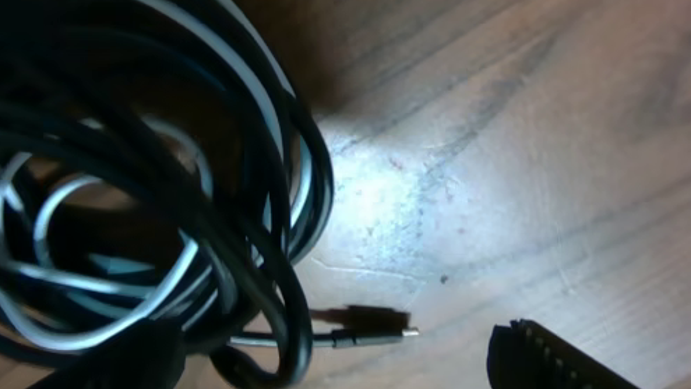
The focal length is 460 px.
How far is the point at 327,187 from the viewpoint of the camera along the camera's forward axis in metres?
0.13

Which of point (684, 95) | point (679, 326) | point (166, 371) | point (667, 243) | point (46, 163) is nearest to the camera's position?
point (166, 371)

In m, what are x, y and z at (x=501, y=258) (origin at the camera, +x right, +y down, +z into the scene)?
(0.057, 0.023, 0.166)

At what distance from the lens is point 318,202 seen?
0.13m

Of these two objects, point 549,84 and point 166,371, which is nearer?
point 166,371

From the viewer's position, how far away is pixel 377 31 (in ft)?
0.41

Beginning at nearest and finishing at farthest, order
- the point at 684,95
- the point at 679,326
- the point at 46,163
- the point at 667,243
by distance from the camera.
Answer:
the point at 46,163 < the point at 684,95 < the point at 667,243 < the point at 679,326

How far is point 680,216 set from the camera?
0.17 metres

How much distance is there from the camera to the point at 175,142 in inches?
5.01

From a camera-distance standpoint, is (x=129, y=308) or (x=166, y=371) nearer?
(x=166, y=371)

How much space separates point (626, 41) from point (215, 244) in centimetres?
13.3

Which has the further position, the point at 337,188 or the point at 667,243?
the point at 667,243

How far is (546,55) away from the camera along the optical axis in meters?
0.14

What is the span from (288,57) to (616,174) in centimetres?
12.0

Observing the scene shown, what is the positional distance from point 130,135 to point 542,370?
0.301 ft

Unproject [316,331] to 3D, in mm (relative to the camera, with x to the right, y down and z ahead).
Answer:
(-11, 50, 166)

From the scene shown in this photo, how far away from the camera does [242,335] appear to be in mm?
147

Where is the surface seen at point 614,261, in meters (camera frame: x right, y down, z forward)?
(0.104, 0.026, 0.176)

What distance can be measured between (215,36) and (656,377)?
0.24 metres

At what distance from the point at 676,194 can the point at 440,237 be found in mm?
90

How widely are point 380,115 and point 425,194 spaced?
0.03 m

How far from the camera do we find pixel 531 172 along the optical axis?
0.15 metres

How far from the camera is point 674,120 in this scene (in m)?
0.15
